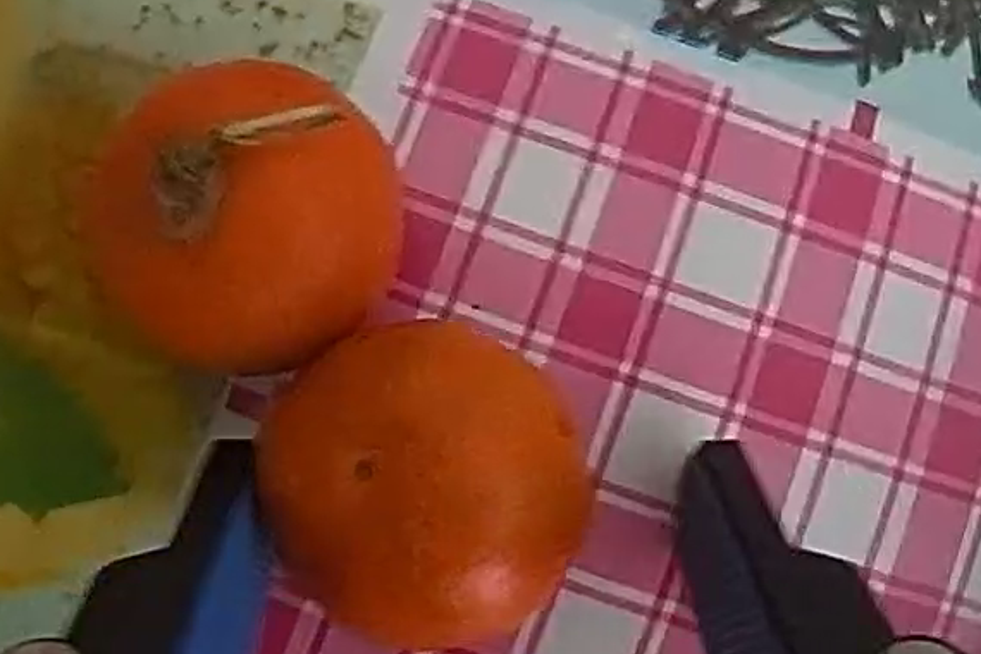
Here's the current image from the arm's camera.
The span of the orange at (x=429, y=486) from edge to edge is three centimetres.
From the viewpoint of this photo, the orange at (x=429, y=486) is ten centimetres away.
